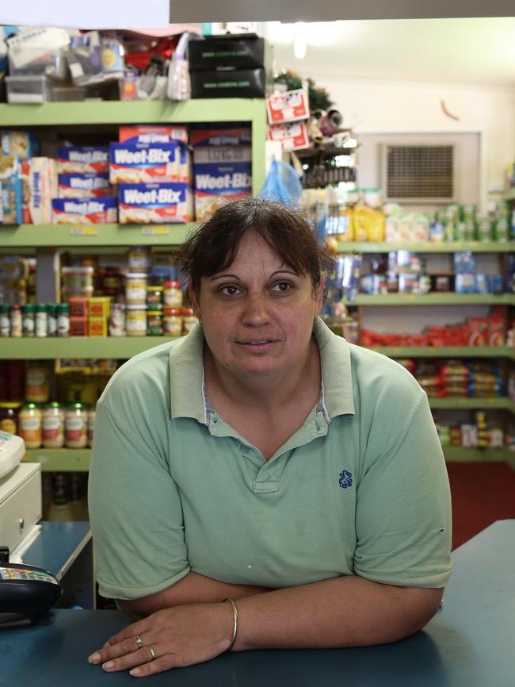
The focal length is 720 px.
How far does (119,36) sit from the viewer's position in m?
3.25

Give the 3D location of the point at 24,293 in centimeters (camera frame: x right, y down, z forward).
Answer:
(-112, -24, 348)

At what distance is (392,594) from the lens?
1260 millimetres

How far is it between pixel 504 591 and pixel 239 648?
0.53 m

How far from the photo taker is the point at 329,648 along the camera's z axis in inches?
46.8

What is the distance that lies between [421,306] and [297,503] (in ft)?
18.8

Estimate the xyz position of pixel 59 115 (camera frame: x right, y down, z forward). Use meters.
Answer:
(-0.85, -0.98, 3.11)

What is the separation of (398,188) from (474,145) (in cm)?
81

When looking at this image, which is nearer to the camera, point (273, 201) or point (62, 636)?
point (62, 636)

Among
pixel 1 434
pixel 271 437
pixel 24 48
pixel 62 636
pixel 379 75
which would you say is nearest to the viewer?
pixel 62 636

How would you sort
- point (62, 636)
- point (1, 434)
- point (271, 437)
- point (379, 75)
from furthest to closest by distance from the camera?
point (379, 75)
point (1, 434)
point (271, 437)
point (62, 636)

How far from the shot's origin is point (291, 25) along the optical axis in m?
4.93

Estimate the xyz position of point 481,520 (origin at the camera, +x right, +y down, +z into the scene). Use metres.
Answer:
(1.48, 1.17, 4.80)

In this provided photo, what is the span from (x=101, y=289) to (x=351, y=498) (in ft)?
8.22

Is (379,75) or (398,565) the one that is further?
(379,75)

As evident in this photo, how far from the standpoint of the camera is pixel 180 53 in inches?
121

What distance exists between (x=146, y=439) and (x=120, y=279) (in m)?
2.33

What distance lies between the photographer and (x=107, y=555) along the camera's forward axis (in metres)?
1.35

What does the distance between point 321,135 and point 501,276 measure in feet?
11.3

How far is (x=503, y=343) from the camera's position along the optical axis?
6.54 m

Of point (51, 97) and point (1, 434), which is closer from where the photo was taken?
point (1, 434)

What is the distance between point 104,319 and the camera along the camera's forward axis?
10.5 feet

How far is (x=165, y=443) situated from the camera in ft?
4.53
